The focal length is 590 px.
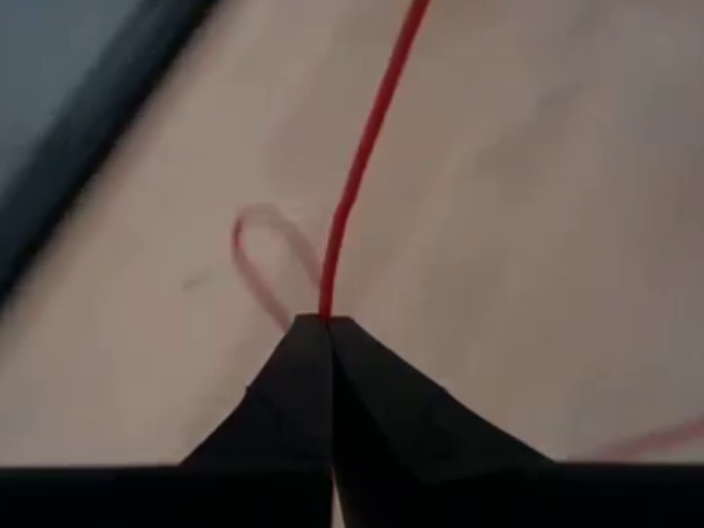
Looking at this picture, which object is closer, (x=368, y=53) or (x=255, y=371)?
(x=255, y=371)

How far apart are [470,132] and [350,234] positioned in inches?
2.96

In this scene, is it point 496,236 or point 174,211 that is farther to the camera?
point 174,211

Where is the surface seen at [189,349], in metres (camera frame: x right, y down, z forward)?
(-0.074, 0.039, 0.264)

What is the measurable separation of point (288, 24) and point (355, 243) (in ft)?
0.50

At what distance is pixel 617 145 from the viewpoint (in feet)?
0.88

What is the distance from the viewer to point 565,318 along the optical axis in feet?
0.79

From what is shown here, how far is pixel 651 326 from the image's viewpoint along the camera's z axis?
0.771 feet

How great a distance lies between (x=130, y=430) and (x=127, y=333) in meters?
0.05

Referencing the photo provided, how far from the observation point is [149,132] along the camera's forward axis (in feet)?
1.06

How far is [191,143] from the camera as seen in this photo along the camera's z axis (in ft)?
1.03

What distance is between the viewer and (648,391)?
22.6cm

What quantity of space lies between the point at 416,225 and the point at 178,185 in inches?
5.00

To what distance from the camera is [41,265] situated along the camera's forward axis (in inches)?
11.76

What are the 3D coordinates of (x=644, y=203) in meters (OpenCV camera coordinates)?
(0.118, -0.025, 0.255)

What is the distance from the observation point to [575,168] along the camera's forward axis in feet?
0.88

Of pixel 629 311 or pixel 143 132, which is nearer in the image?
pixel 629 311
